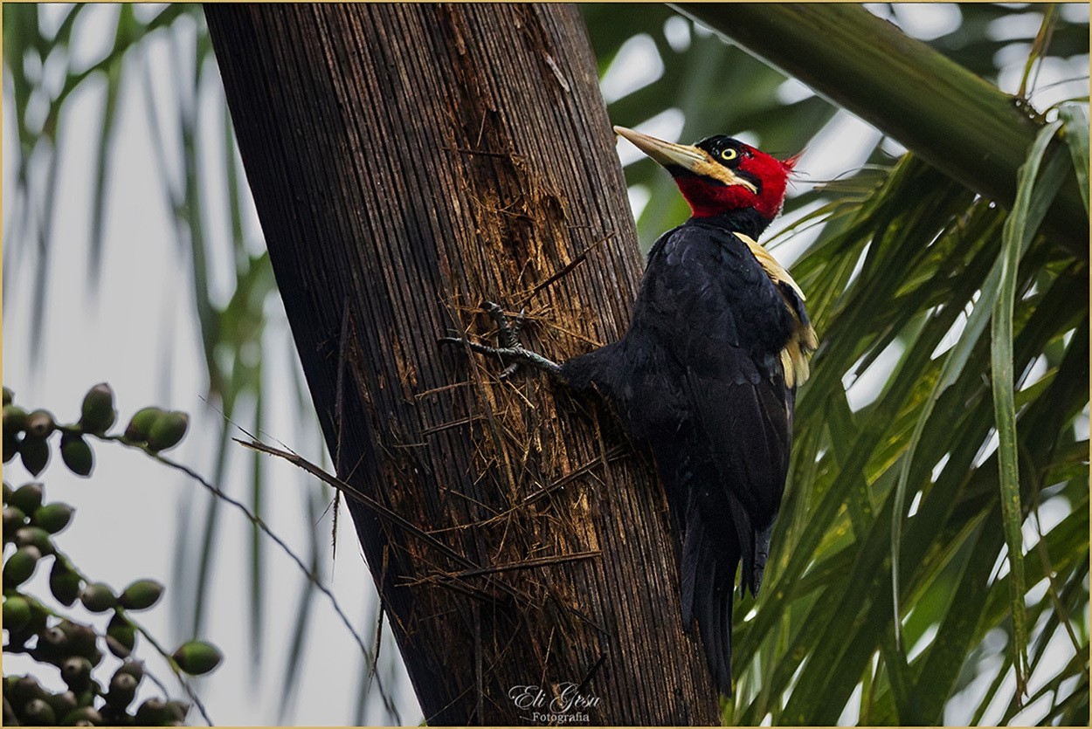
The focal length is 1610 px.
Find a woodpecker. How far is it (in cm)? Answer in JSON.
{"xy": [704, 375], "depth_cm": 90.7}
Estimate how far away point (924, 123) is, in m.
0.799
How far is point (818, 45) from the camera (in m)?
0.809
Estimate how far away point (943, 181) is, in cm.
82.8
